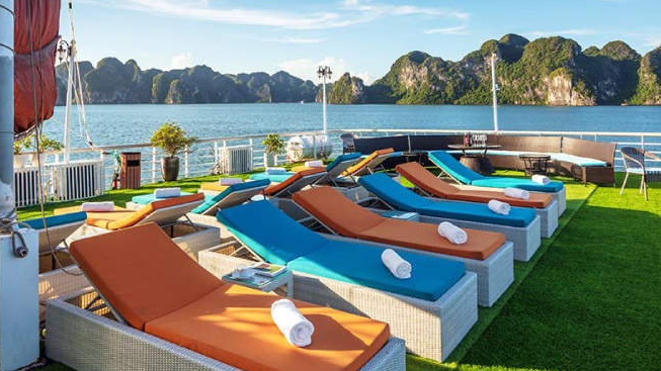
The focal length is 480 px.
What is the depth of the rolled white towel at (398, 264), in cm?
289.8
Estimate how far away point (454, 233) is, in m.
3.62
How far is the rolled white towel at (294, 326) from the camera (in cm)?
205.3
